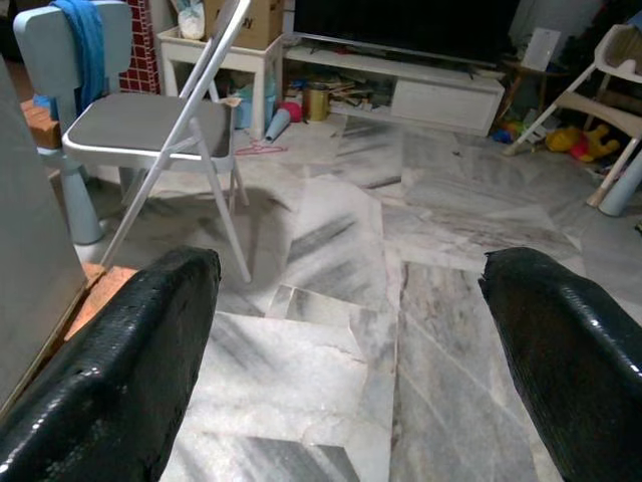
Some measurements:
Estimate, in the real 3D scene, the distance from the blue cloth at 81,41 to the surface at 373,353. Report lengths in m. 1.039
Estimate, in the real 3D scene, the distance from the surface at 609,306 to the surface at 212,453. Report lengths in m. 0.885
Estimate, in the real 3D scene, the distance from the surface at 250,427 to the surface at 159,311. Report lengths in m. 0.882
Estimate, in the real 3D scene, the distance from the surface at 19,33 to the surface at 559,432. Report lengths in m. 1.106
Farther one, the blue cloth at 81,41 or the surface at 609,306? blue cloth at 81,41
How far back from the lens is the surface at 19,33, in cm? 83.7
